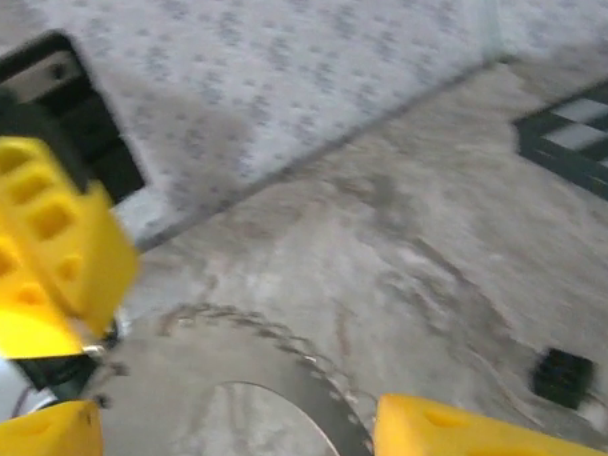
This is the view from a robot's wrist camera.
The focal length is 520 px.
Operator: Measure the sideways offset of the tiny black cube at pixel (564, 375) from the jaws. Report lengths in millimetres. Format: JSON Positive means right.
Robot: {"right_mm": 227}
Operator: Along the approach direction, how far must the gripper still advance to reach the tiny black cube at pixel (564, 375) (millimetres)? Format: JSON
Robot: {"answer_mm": 205}
